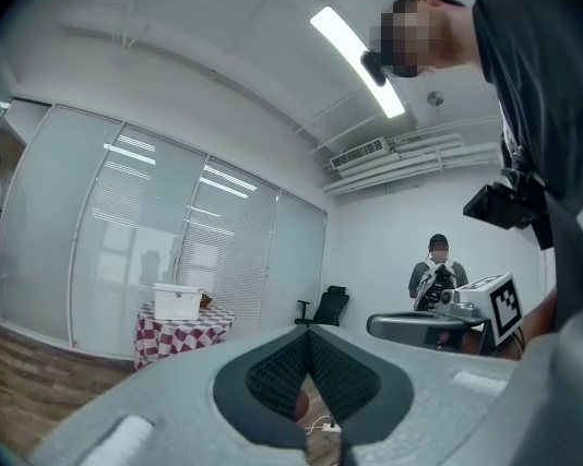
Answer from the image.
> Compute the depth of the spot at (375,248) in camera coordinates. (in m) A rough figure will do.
2.41 m
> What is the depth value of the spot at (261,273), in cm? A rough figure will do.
215 cm
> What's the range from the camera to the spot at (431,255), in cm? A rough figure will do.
119 cm
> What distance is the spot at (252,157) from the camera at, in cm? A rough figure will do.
226 cm
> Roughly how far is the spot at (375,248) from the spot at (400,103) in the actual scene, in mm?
2001 mm
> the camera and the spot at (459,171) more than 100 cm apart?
yes
